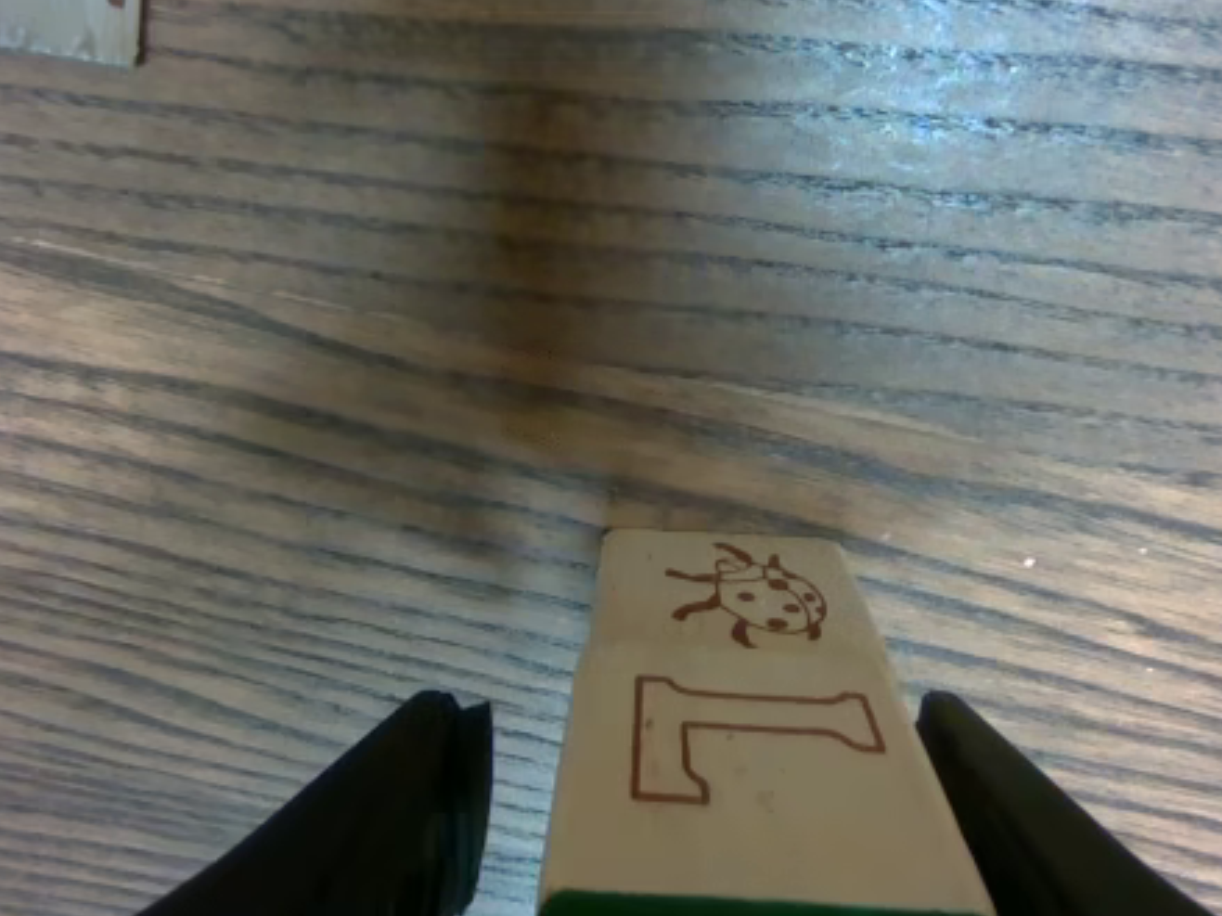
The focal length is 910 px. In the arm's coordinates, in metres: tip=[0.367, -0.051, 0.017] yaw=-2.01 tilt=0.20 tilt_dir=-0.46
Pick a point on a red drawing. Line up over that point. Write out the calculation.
Red drawing: pixel (677, 711)
Where the gripper would land: (659, 639)
Error right in the picture ~ 0.001 m
Error up in the picture ~ 0.014 m, after correcting for the viewing angle (in raw pixels, the point is below the landing spot)
Picture right, in the arm's axes = (cos(yaw), sin(yaw)) = (cos(-2.01), sin(-2.01)) = (-0.425, -0.905)
Picture up, in the arm's axes = (-sin(yaw), cos(yaw)) = (0.905, -0.425)
Move = error right * picture right + error up * picture up = 0.001 * (-0.425, -0.905) + 0.014 * (0.905, -0.425) = (0.012, -0.007) m
Target = tip + move = (0.367, -0.051) + (0.012, -0.007) = (0.379, -0.058) m
Length of the move = sqrt(0.012**2 + (-0.007)**2) = 0.014 m
Lined up to begin with (within 0.02 m)? 0.014 < 0.02, so yes
